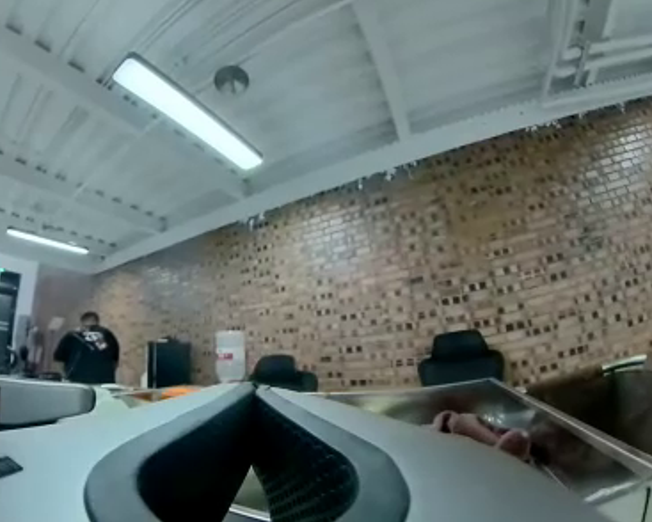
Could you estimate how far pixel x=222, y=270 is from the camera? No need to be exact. 353 centimeters
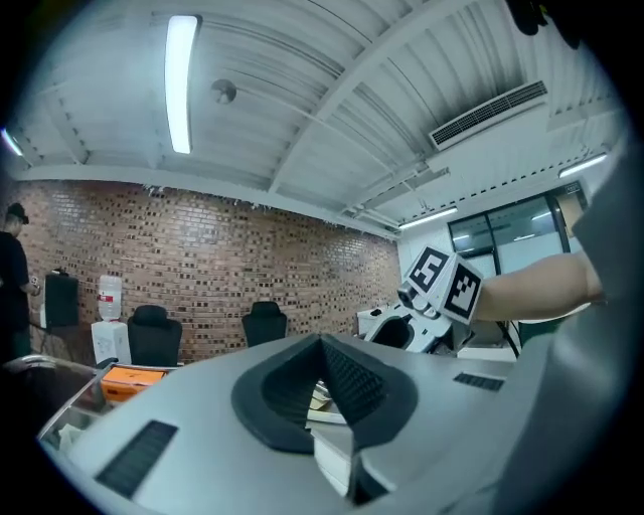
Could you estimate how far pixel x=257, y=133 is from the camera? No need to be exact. 179 centimeters
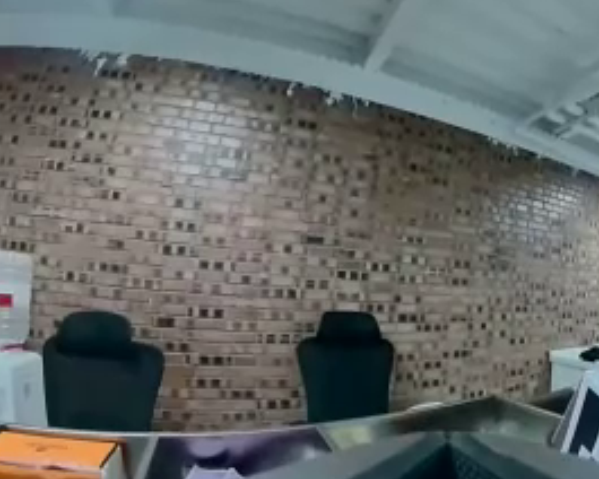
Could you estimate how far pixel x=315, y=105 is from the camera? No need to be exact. 285 centimeters
